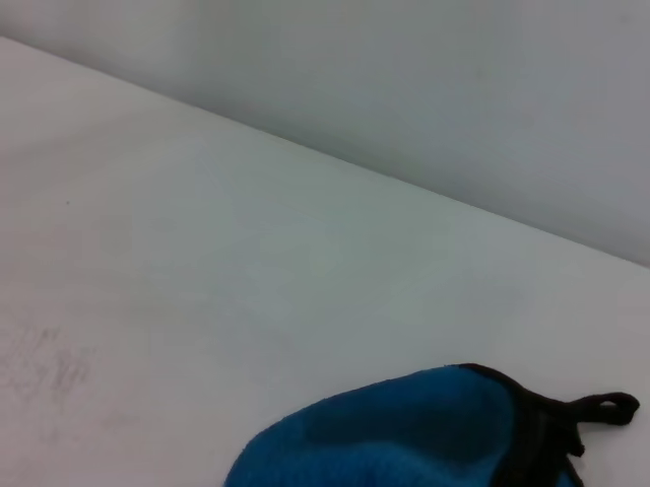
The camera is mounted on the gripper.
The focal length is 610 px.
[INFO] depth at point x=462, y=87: 42 centimetres.
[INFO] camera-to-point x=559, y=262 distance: 38 centimetres.
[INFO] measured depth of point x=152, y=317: 32 centimetres.
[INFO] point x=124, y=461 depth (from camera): 25 centimetres.
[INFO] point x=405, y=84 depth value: 44 centimetres.
